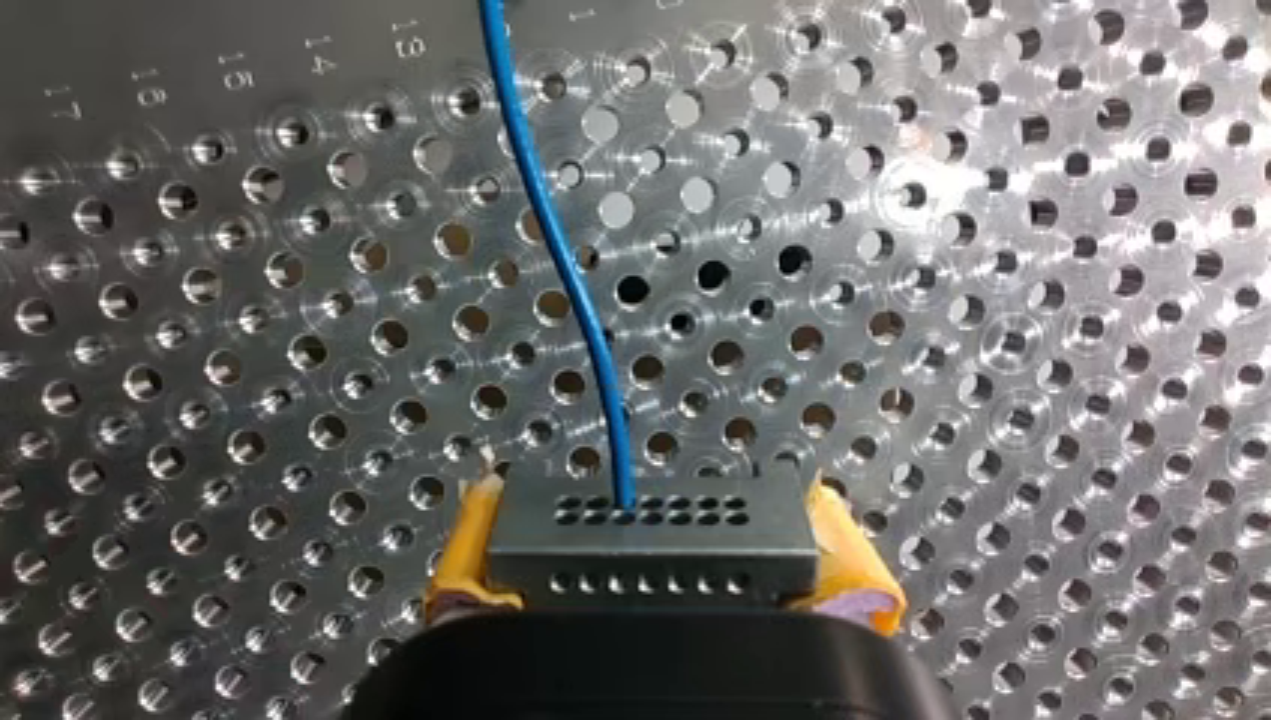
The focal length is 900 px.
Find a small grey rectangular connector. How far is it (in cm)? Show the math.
Location: (711, 547)
Opposite edges: (492, 539), (810, 534)
Span in the image = √((810 − 492)² + (539 − 534)²) = 318 px
Actual span ≈ 4.0 cm
Depth = focal length × actual span / span in the image = 900 × 4.0 / 318 = 11.3 cm
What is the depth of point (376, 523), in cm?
22.7
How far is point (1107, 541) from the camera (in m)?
0.238
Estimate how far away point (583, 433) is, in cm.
22.5
